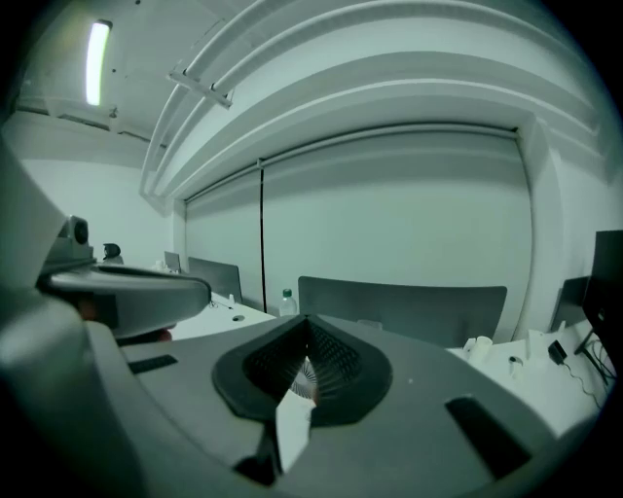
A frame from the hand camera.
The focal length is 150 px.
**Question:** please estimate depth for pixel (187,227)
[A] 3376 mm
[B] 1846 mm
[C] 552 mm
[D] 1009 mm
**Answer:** [B]

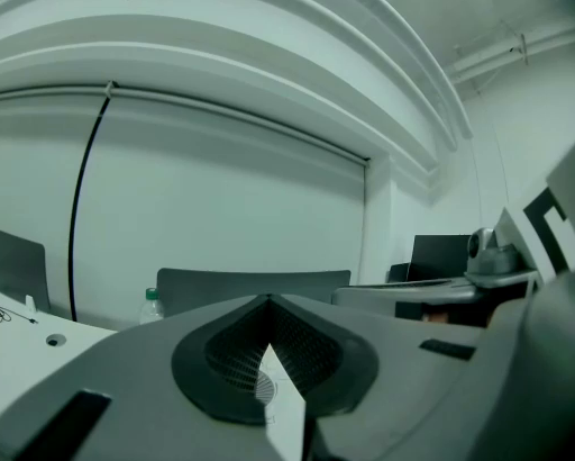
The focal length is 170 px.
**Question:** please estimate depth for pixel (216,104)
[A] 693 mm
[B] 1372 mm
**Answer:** [A]

